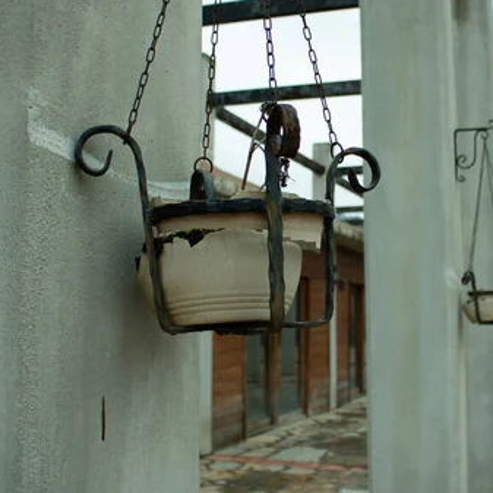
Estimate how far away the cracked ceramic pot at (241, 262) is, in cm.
128.5
